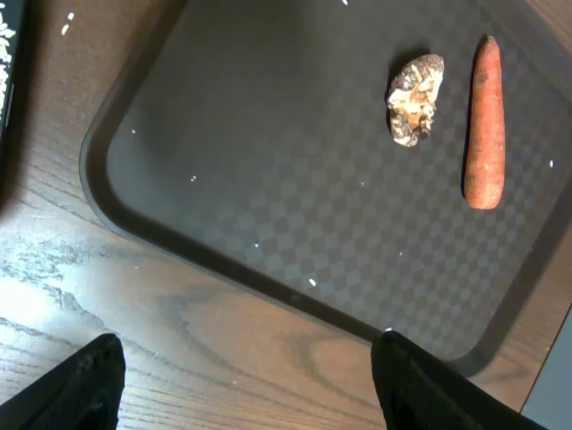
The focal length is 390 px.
Q: I need the width of the small brownish food scrap @ 415,86. (in mm)
A: Approximately 34 mm.
Q: Figure out the length of the orange carrot @ 484,173. (in mm)
A: Approximately 132 mm.
Q: How long is the small brownish food scrap @ 415,86 from one end to the other? (in mm)
A: Approximately 62 mm.
Q: Depth reading at the orange carrot @ 484,173? (in mm)
A: Approximately 315 mm.
Q: Could you estimate how far the black tray @ 248,170 is from the camera? (in mm)
A: Approximately 270 mm.
